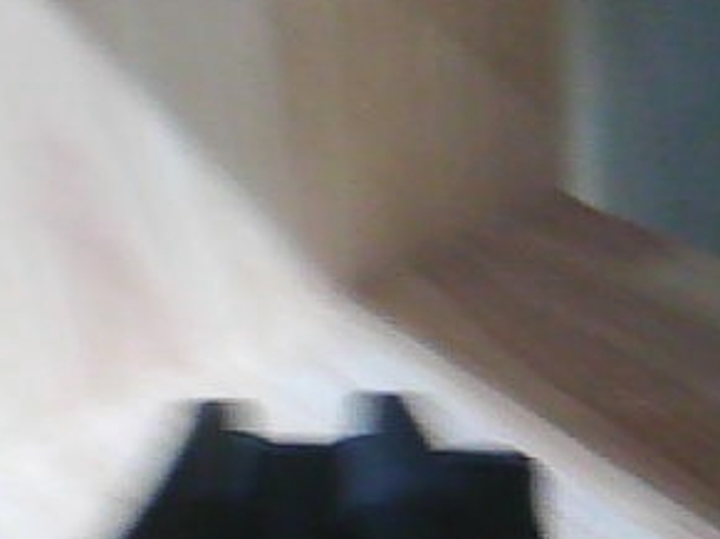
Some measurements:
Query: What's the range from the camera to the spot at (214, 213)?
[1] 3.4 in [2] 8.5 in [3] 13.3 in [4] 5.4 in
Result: [3] 13.3 in
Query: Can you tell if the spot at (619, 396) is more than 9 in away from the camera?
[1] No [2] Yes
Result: [2] Yes
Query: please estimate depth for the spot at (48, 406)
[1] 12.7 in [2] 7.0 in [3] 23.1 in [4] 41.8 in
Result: [1] 12.7 in
